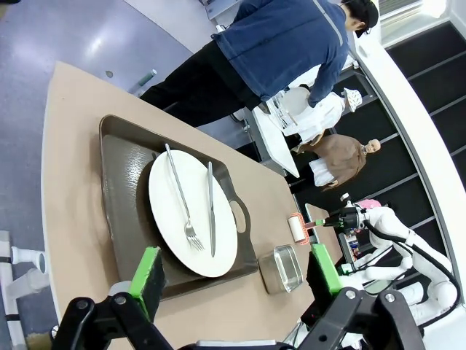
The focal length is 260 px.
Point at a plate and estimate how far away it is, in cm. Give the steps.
Pixel: (193, 212)
Edge pixels: (164, 152), (220, 275)
Span in the image = √((220 − 164)² + (275 − 152)²) = 135 px
Physical span ≈ 24.8 cm
Depth = focal length × physical span ÷ span in the image = 260 × 24.8 ÷ 135 = 47.8 cm
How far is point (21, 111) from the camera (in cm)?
98.4
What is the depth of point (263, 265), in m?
0.650
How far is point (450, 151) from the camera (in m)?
3.122
